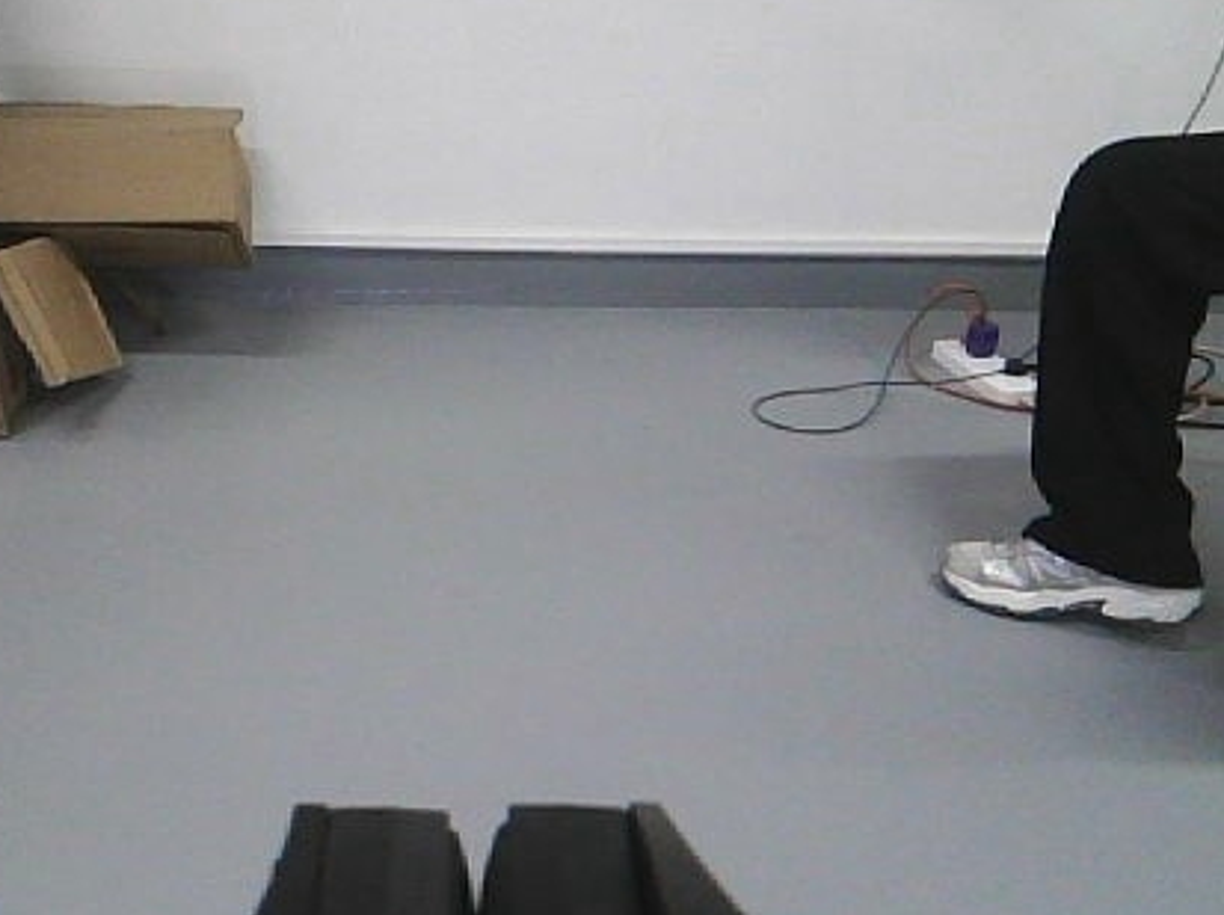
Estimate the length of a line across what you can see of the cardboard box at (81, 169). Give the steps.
True span ≈ 25.4 cm
Endpoints: (81, 105), (81, 259)
Span in the image = 259 − 105 = 154 px
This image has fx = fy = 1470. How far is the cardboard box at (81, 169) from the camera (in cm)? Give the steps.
Distance from the camera = focal length × true span ÷ span in the image = 1470 × 25.4 ÷ 154 = 242.5 cm
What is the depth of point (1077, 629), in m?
1.834
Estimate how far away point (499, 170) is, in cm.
259.2
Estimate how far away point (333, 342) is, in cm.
256.4
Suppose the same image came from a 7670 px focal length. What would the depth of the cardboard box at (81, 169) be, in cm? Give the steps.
Distance from the camera = focal length × true span ÷ span in the image = 7670 × 25.4 ÷ 154 = 1265.1 cm
